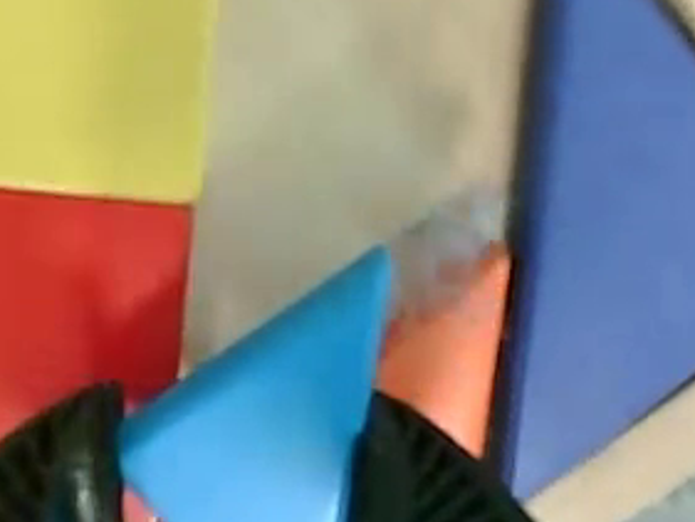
<question>What depth would a depth sensor at the camera report for the spot at (656, 92)? Report lengths in mm. Digits only.</question>
<answer>118</answer>
<question>distance from camera to the spot at (80, 327)? Report lengths in mm. Digits only.</question>
<answer>118</answer>
<question>Any idea how far the spot at (171, 406) is from the spot at (656, 92)? Report lengths in mm. Digits only.</question>
<answer>59</answer>
<question>From this vantage point, how far off is the spot at (21, 441)? Report lengths in mm. Digits only.</question>
<answer>106</answer>
<question>what depth is the spot at (523, 176) at
Report lengths in mm. Digits only.</question>
<answer>124</answer>
<question>Measure the straight-line distance from the spot at (345, 159) to the spot at (80, 327). Report lengths in mm. Digits only.</question>
<answer>34</answer>
<question>How far from the camera would you say the spot at (664, 58) is? Report lengths in mm. Digits only.</question>
<answer>117</answer>
